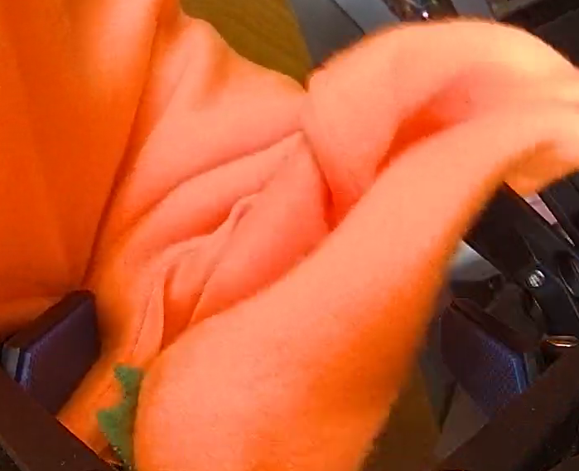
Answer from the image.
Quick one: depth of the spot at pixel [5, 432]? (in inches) 2.8 in
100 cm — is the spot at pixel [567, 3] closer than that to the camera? no
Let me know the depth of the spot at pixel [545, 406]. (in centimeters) 8.0 cm
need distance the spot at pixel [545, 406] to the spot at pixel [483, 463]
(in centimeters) 1.7 cm
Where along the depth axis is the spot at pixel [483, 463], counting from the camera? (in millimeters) 70 mm
